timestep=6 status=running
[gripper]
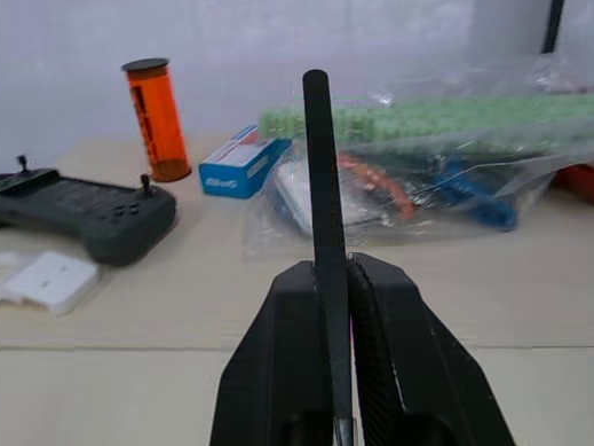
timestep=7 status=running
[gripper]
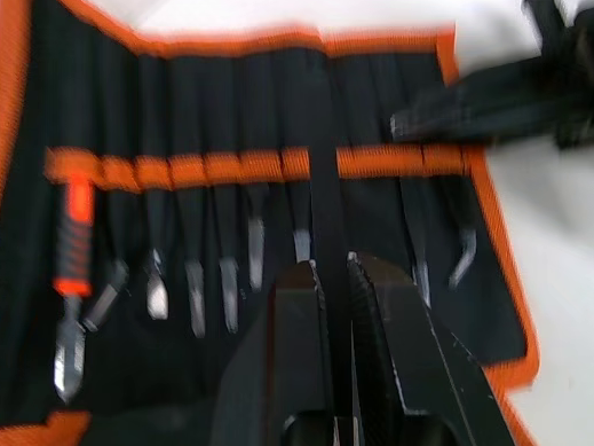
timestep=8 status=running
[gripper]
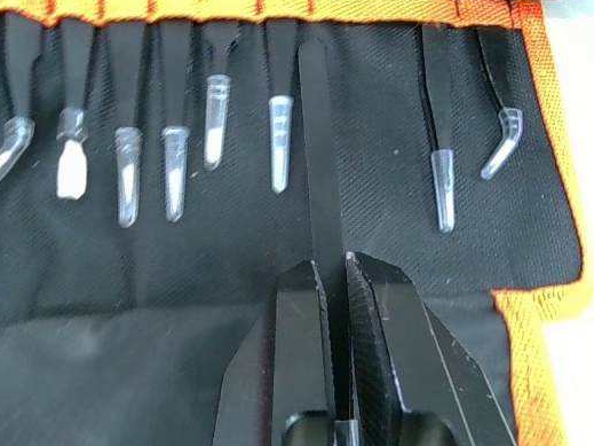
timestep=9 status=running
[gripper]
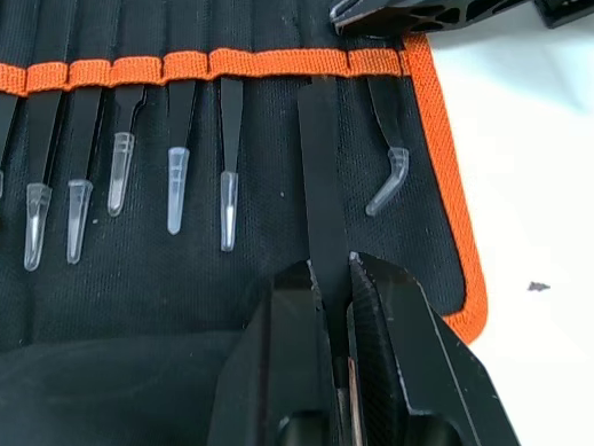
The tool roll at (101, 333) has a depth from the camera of eleven centimetres.
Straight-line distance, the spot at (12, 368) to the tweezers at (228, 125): eight centimetres.
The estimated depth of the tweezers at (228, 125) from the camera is thirteen centimetres.
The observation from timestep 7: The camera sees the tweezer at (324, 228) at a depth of ten centimetres.
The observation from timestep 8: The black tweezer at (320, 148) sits twelve centimetres from the camera.
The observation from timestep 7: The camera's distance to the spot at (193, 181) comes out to eighteen centimetres.
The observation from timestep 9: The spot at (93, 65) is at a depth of fourteen centimetres.
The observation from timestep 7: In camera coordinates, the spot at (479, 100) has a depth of eighteen centimetres.
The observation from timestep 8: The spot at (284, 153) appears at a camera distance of twelve centimetres.
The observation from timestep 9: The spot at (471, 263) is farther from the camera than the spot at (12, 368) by three centimetres.
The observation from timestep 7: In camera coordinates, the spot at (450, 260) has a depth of eighteen centimetres.
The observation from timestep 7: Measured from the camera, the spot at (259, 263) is seventeen centimetres away.
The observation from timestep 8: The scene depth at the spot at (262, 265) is eleven centimetres.
